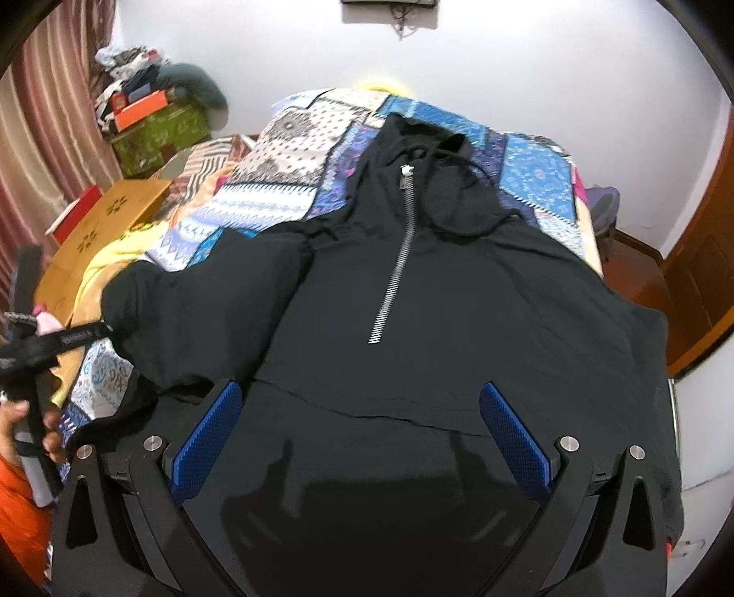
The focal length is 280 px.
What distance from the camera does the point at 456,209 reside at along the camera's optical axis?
27.5 centimetres

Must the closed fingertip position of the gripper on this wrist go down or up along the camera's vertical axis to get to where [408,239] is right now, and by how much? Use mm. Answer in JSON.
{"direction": "up", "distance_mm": 103}

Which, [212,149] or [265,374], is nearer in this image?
[265,374]

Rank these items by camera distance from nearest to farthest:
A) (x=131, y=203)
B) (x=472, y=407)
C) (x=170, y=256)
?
1. (x=472, y=407)
2. (x=170, y=256)
3. (x=131, y=203)

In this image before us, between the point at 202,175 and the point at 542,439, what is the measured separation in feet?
3.19

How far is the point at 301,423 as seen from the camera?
7.61 inches

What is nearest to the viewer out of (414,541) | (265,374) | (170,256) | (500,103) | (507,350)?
(414,541)

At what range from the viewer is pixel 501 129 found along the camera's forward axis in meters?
1.05

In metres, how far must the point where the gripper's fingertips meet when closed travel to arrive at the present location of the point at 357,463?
0.07

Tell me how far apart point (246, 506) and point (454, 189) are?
0.35 m

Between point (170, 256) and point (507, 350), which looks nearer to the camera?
point (507, 350)

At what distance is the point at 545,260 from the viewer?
0.23 meters

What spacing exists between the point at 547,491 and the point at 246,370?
222mm

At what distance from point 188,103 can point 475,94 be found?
4.805 feet

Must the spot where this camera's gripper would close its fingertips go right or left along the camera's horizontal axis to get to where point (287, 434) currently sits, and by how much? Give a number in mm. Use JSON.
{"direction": "left", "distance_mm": 52}

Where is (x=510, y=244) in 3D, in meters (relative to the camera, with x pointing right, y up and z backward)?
(0.153, 0.059, -0.250)

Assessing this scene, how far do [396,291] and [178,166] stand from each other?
39.56 inches

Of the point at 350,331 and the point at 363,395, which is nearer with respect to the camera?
the point at 363,395

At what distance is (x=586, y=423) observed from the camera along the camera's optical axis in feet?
0.47

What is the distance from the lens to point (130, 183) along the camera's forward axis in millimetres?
604

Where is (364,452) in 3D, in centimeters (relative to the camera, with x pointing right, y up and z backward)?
(0.4, -9.8, -16.9)

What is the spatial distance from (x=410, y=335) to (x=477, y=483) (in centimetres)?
13.3

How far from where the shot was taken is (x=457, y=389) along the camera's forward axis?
191mm

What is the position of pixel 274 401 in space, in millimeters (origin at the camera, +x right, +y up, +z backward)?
(-67, -78, -209)

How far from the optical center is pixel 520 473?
0.07 metres

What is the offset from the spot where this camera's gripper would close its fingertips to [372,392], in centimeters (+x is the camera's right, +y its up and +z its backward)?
(1.0, -3.1, -7.6)

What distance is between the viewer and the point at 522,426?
0.239 feet
